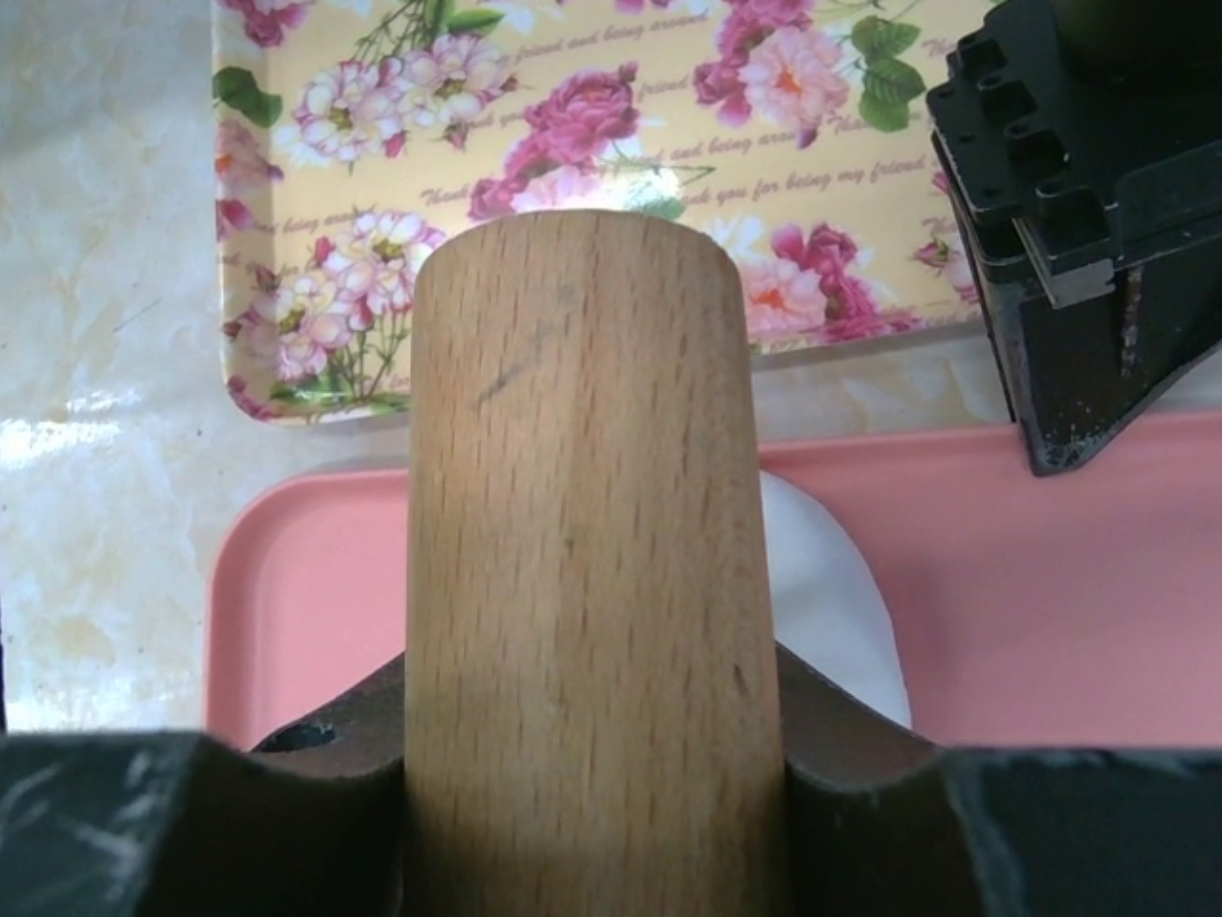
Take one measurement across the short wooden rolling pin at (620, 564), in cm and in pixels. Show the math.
Actual size ≈ 3.2 cm
Edges: (411, 564), (764, 564)
Apparent size = 764 - 411 = 353 px
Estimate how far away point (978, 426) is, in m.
0.22
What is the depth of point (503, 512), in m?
0.07
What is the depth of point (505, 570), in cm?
6.9
